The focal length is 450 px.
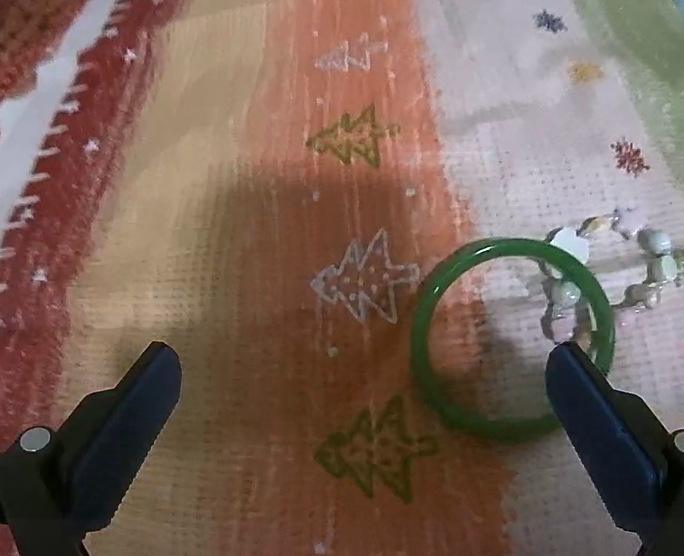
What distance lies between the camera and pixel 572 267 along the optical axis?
16.0cm

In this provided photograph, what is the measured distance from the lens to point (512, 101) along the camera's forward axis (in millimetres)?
203

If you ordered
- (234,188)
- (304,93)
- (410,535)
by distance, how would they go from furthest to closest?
(304,93), (234,188), (410,535)

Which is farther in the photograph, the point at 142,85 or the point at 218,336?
the point at 142,85

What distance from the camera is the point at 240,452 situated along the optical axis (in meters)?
0.15

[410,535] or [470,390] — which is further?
[470,390]

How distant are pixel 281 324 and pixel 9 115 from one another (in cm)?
30.9

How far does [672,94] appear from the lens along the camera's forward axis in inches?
7.57

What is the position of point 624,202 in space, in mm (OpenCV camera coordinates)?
(126, -30, 170)

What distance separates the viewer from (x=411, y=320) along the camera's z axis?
16.6cm

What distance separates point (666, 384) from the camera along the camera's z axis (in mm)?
135

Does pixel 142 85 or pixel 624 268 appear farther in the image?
pixel 142 85

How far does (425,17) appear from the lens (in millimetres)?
244

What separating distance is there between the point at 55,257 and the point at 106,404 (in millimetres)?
166

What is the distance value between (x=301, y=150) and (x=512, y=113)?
4.17 inches

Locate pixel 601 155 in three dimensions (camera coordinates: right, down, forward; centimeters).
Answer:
(12.3, -5.5, 18.2)

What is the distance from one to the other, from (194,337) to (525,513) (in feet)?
0.46

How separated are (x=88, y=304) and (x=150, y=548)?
4.49 inches

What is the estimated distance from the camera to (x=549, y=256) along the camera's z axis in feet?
0.54

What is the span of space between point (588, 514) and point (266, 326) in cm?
13.8

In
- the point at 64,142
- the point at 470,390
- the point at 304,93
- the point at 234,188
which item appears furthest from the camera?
the point at 64,142

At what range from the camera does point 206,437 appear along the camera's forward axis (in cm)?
15.6

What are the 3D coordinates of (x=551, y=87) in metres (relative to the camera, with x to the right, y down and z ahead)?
(0.111, -0.098, 0.204)
